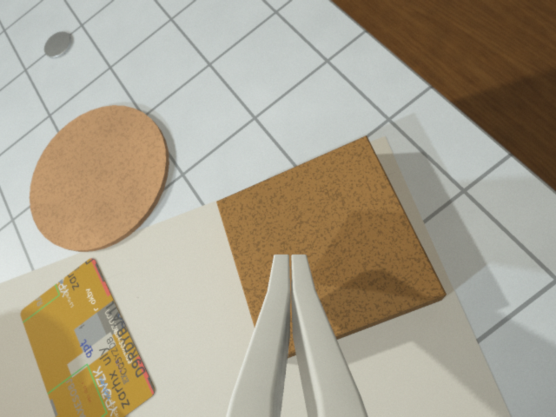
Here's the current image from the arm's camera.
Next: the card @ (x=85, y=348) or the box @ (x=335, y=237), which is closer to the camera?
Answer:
The box.
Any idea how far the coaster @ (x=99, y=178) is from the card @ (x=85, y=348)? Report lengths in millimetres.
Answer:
98 mm.
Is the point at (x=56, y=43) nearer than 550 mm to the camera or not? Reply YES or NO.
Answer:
YES.
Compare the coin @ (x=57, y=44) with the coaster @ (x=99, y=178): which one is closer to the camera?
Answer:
The coaster.
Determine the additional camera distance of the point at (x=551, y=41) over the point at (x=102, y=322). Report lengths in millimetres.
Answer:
884 mm.
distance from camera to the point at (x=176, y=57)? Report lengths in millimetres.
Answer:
274 mm.
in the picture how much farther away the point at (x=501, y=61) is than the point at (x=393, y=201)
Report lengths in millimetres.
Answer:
943 mm.
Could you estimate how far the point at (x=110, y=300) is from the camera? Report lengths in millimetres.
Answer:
229 mm.
